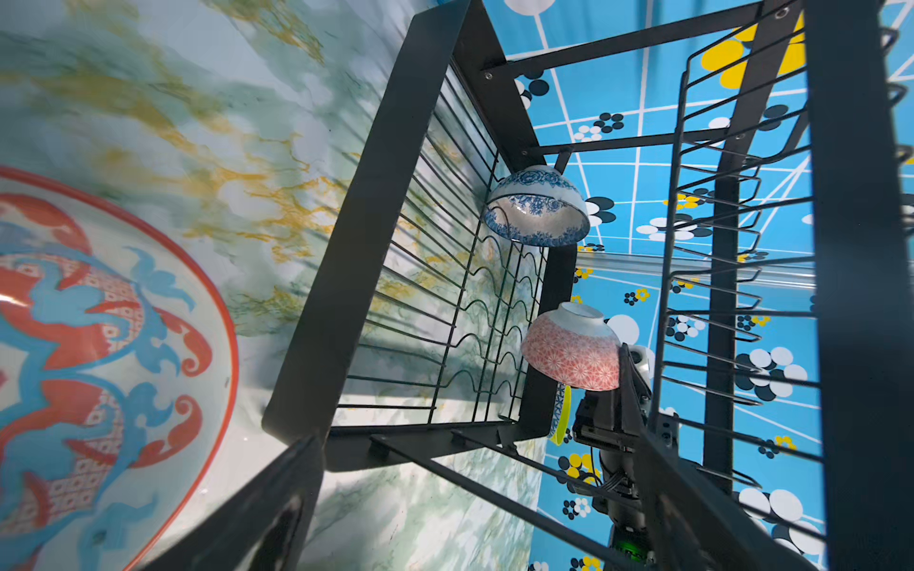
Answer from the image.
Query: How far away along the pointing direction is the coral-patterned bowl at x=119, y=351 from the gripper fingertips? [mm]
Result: 34 millimeters
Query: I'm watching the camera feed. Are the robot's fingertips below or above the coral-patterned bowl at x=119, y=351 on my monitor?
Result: below
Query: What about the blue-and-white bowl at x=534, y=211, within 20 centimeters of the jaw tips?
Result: nope
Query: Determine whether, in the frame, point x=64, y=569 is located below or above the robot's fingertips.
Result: below
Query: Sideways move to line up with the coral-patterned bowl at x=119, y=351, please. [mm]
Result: left by 135 millimeters
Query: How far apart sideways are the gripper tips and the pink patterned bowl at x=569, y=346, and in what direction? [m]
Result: right by 0.102 meters
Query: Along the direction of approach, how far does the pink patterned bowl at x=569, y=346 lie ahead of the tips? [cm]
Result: 20.2 centimeters
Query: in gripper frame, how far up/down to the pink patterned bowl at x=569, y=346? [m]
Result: down by 0.129 meters
